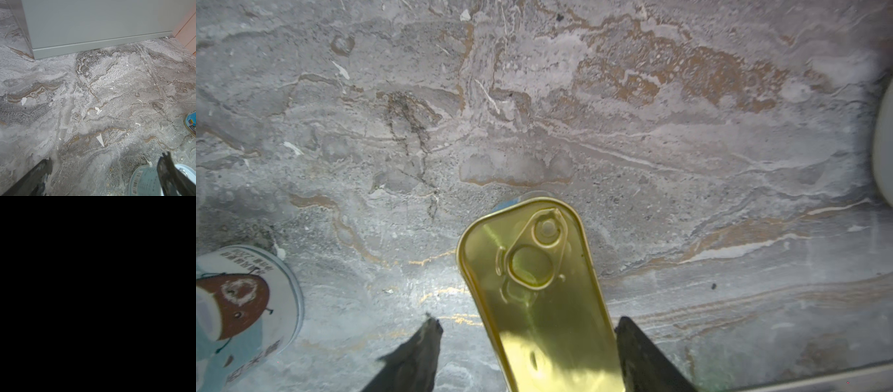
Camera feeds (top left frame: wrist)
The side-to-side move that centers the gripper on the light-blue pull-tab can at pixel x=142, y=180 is 2.1 inches right.
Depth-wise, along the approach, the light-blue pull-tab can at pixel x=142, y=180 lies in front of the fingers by 0.9 inches.
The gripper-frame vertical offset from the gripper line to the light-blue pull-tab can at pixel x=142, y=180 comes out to 2.5 inches down.
